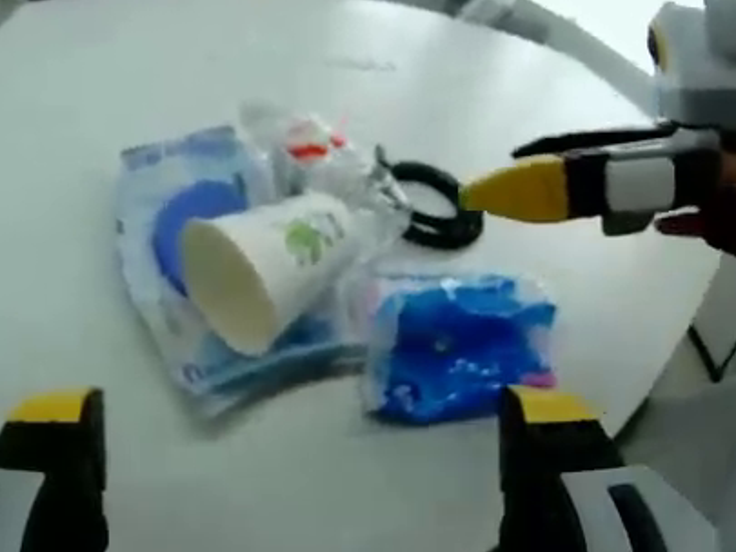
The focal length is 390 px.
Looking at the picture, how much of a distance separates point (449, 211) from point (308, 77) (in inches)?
10.61

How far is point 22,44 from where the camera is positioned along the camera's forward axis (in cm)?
34.8

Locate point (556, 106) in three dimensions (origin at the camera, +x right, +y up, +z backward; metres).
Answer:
(0.448, 0.362, -0.743)

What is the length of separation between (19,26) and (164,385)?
80.1cm

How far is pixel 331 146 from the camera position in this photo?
0.265 m

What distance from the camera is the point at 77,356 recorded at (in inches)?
6.51

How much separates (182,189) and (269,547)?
0.237 m

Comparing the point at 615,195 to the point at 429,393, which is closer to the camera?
the point at 615,195

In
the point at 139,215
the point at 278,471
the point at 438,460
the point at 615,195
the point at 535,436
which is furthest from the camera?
the point at 139,215

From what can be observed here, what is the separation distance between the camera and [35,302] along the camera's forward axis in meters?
0.170

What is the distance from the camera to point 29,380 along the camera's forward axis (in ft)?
0.474

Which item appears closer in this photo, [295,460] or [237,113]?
[295,460]

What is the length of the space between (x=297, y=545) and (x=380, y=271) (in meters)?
0.187

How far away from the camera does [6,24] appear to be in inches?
15.32

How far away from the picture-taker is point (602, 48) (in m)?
1.765

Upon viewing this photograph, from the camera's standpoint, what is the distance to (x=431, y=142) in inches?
16.64

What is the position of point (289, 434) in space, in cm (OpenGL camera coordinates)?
(-3.7, -8.4, -18.7)

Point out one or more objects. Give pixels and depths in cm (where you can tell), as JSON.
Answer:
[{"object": "blue-and-white packet", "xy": [157, 224], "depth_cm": 22.4}, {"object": "paper cup", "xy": [266, 269], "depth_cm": 15.6}, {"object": "white table", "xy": [48, 115], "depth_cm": 26.8}, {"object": "coiled black cable", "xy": [438, 207]}, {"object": "blue packet", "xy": [458, 340], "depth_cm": 23.5}]
